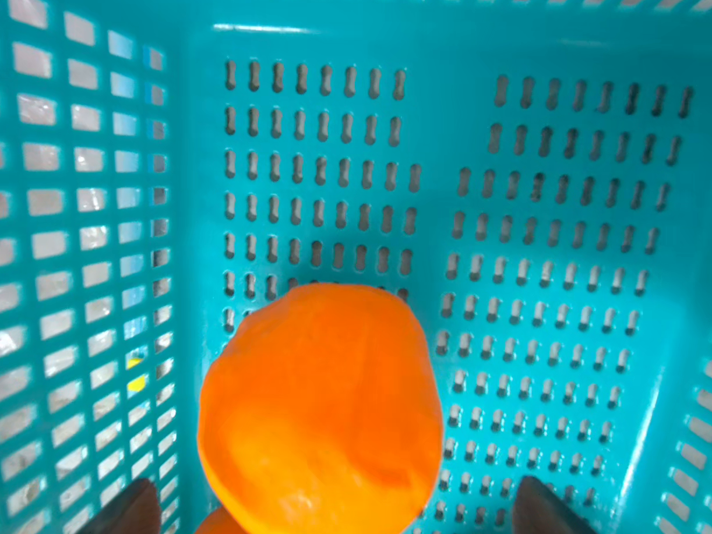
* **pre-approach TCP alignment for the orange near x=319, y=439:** Left: 5 mm, up: 12 mm.
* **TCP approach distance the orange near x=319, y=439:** 6 mm.
